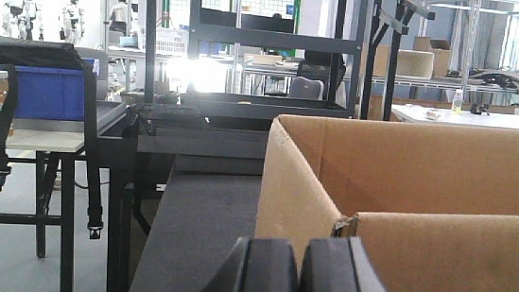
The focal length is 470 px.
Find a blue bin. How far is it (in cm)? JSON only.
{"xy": [47, 88], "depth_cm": 151.1}
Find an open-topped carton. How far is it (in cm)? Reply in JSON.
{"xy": [473, 285], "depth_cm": 23.9}
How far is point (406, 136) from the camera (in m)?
0.503
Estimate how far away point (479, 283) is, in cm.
24.0
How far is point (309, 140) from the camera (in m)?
0.488
